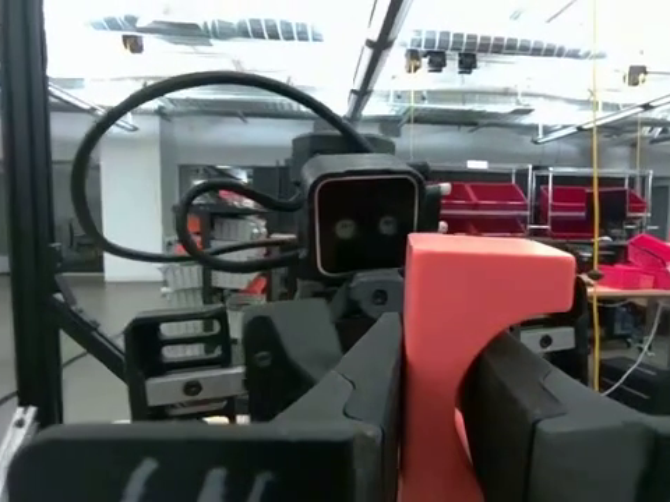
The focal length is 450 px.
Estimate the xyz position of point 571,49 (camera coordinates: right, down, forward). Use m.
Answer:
(2.123, -1.810, 3.855)

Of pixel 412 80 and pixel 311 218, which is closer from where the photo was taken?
pixel 311 218

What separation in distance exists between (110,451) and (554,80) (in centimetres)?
504.3

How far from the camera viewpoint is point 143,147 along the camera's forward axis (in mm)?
4848

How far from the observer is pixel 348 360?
7.7cm

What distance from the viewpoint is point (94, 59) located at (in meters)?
3.859

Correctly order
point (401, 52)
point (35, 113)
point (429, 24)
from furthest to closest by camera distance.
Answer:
point (401, 52)
point (429, 24)
point (35, 113)

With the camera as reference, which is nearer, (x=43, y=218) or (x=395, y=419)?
(x=395, y=419)

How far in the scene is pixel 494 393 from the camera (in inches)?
2.72

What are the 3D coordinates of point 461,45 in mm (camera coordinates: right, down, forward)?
(1109, -1800, 3859)

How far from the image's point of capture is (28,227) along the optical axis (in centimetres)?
52.0

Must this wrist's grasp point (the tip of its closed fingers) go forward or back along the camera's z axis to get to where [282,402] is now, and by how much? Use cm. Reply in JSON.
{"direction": "forward", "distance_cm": 3.6}

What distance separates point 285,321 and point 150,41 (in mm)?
4180

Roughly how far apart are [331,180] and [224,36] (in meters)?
3.724

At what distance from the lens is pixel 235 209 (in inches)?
99.43

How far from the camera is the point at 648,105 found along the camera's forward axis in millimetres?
4277

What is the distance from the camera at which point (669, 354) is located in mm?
2721

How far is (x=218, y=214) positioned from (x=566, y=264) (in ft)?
8.147

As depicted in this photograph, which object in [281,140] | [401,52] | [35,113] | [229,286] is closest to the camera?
[35,113]

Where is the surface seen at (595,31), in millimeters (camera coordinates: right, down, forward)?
(2115, -1788, 3472)

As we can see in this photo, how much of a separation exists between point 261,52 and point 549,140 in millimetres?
2936

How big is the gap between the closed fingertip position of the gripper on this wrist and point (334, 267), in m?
0.082

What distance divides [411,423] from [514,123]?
16.336 ft

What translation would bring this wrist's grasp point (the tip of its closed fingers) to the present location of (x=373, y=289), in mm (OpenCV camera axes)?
(-6, -5, 64)

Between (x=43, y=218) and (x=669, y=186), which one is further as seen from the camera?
(x=669, y=186)

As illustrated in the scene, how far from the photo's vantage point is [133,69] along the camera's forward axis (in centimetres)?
396.4

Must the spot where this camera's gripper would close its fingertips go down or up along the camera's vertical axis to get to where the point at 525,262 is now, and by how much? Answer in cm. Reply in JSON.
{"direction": "up", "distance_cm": 1.7}
